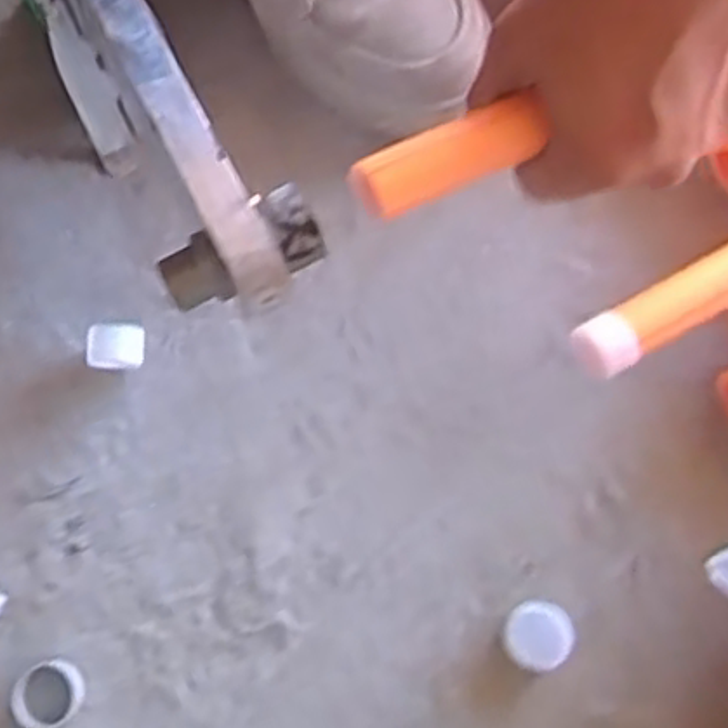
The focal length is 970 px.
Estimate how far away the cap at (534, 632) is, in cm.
45.4
